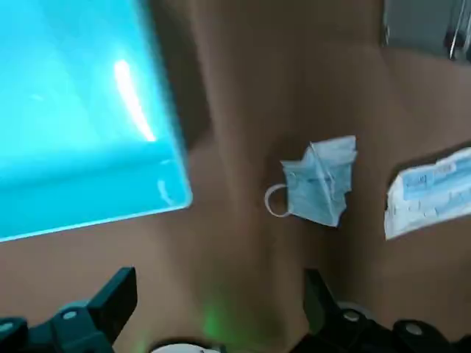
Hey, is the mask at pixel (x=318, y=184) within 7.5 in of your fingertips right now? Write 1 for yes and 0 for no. 0
